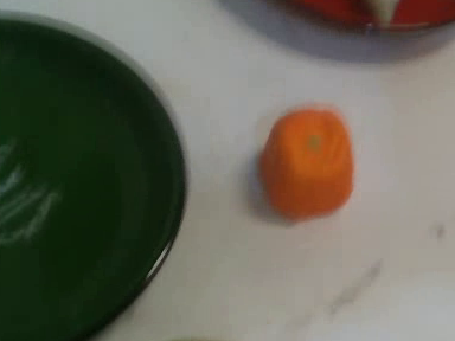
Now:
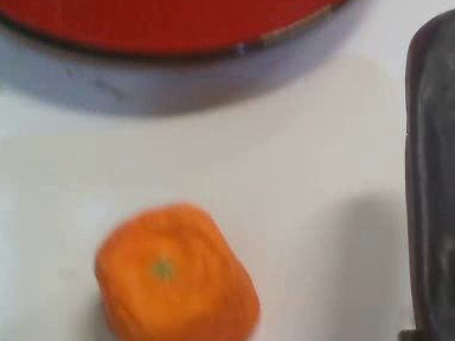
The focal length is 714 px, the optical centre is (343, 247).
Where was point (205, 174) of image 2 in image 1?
[335, 104]
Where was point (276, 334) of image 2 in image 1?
[355, 213]
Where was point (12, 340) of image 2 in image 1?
[198, 163]
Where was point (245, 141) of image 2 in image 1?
[365, 92]
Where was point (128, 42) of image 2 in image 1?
[317, 6]
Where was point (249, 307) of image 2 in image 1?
[349, 187]
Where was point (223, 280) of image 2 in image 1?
[345, 162]
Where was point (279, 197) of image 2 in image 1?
[377, 133]
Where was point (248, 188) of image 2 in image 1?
[359, 122]
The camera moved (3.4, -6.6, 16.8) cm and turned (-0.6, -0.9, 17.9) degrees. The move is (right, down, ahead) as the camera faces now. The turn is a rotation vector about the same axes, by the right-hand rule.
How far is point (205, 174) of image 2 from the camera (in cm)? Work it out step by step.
In image 1: (335, 104)
Lens distortion: small
Without the rotation = (335, 104) rotated by (0.6, 0.9, -17.9) degrees = (301, 104)
Parallax in x = 301 - 205 = 96 px
Pixels from centre = 301 - 343 = -42 px
Depth = (focal length * move right - pixels from centre * move ahead) / parallax = (714 * 3.4 - (-42) * 16.8) / 96 = (2427.6 - (-705.6)) / 96 = 3133.2 / 96 = 32.6 cm
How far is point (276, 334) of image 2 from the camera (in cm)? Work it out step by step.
In image 1: (355, 213)
Lens distortion: small
Without the rotation = (355, 213) rotated by (0.6, 0.9, -17.9) degrees = (354, 202)
Parallax in y = 202 - 334 = -132 px
Pixels from centre = 202 - 247 = -45 px
Depth = (focal length * move down - pixels from centre * move ahead) / parallax = (714 * (-6.6) - (-45) * 16.8) / (-132) = (-4712.4 - (-756)) / (-132) = -3956.4 / (-132) = 30.0 cm
